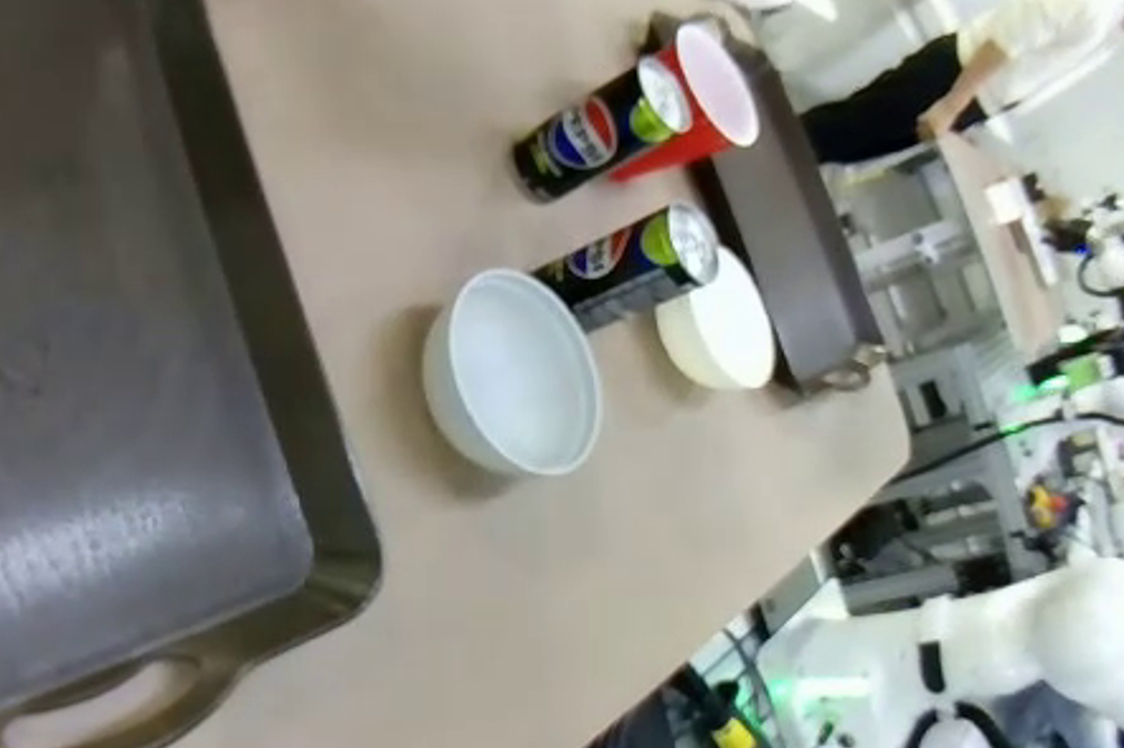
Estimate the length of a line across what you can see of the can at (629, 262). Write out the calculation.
Physical size ≈ 4.8 cm
Edge pixels: (616, 234), (651, 307)
Apparent size = √((651 − 616)² + (307 − 234)²) = 81 px
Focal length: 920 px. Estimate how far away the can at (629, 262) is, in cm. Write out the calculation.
Distance from the camera = focal length × physical size / apparent size = 920 × 4.8 / 81 = 54.5 cm
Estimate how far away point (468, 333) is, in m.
0.508
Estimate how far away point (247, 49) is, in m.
0.460
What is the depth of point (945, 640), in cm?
88.7
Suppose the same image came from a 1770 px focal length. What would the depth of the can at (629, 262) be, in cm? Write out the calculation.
Distance from the camera = focal length × physical size / apparent size = 1770 × 4.8 / 81 = 104.9 cm
